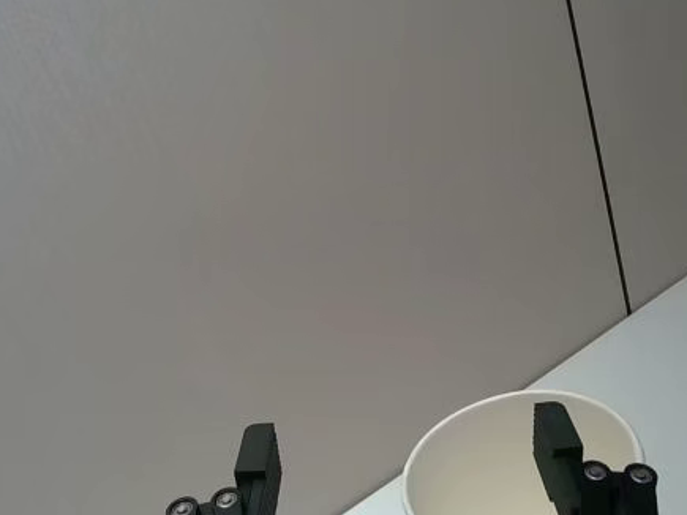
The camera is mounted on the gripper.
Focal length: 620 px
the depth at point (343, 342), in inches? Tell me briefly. Seen from the camera, point (343, 342) lies at a depth of 15.1 inches.
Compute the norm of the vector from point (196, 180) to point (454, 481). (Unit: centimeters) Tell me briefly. The vector from point (196, 180) to point (454, 481) has a length of 19.2 centimeters.
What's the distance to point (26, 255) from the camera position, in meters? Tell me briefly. The camera is separated from point (26, 255) by 0.297 meters.
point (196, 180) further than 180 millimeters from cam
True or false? true
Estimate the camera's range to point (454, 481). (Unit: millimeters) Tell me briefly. Point (454, 481) lies at roughly 257 millimeters from the camera.
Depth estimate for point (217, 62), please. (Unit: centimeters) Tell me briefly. The camera sees point (217, 62) at a depth of 32.2 centimeters.
